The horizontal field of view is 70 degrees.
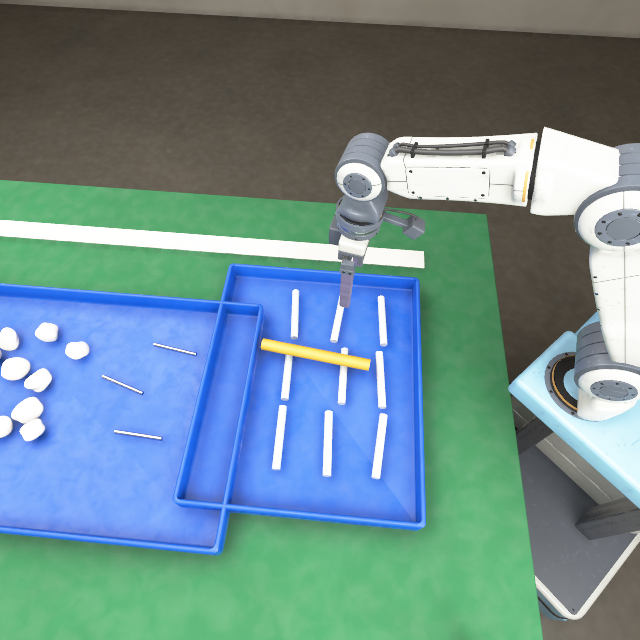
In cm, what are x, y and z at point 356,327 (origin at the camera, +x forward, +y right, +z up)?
(115.5, 9.3, -1.9)

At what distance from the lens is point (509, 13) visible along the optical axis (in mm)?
3177

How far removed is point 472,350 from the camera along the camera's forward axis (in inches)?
44.66

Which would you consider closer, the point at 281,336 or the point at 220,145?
the point at 281,336

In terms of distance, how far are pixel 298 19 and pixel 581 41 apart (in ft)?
6.628

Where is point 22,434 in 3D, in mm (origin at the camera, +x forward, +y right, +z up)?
(987, -645, -248)

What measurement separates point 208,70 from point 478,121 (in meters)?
1.766

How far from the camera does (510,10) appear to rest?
124.42 inches

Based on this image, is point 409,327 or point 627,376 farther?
point 409,327

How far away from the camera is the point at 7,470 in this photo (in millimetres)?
968

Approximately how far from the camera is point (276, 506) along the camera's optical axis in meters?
0.935

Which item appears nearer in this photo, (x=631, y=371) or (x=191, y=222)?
(x=631, y=371)

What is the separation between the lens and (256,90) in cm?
288.8

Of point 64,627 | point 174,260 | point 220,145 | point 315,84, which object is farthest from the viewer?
point 315,84

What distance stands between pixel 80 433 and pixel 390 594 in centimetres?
73.2

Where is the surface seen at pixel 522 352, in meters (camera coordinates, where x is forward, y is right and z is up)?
(1.941, 0.863, -0.139)

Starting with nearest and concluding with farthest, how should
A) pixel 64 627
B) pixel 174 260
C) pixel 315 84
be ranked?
pixel 64 627, pixel 174 260, pixel 315 84

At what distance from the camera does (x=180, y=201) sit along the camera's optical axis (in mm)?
1391

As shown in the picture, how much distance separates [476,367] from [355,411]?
0.323 metres

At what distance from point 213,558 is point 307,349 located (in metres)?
0.472

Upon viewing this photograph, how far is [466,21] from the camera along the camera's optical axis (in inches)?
127.73

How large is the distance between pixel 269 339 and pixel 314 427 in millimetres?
233

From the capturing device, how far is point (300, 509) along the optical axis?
93.2 centimetres
